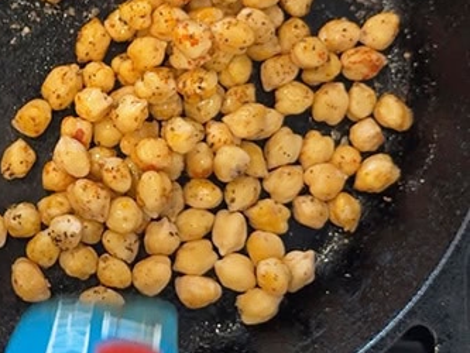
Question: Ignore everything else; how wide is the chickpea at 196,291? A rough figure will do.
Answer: 10 millimeters

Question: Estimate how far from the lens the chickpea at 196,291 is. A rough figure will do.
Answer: 454 millimeters

